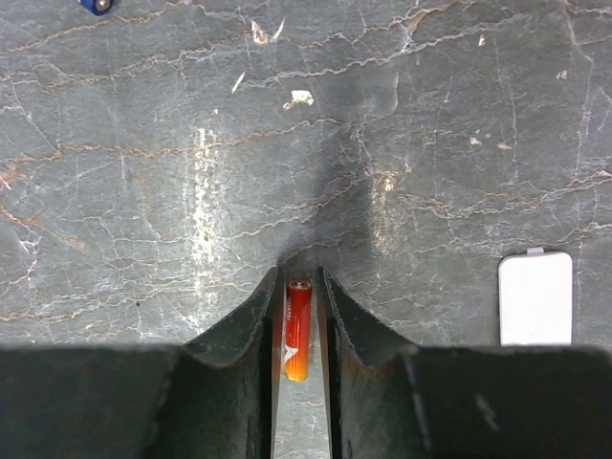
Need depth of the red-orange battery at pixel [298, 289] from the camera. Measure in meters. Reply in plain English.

Its depth is about 0.148 m.

